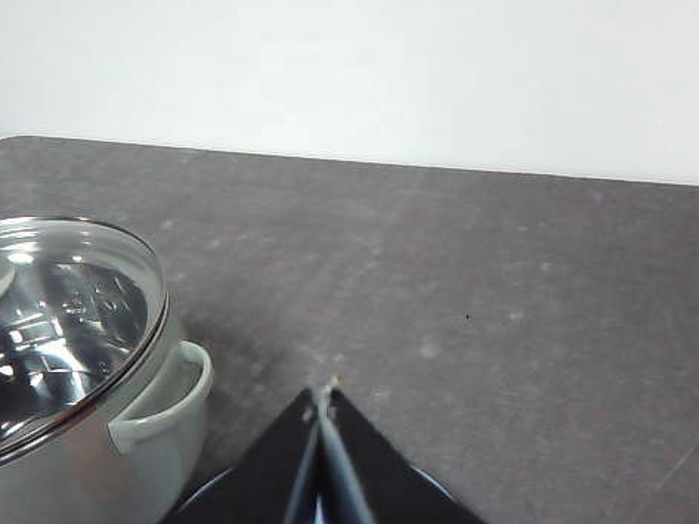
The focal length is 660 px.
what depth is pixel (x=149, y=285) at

42 centimeters or so.

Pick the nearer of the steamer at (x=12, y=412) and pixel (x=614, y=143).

the steamer at (x=12, y=412)

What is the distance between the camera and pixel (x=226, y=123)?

It's 90 centimeters away.

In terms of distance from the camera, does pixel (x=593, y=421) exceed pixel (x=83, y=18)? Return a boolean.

False

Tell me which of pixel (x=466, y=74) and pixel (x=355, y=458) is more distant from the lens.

Pixel (x=466, y=74) is deeper.

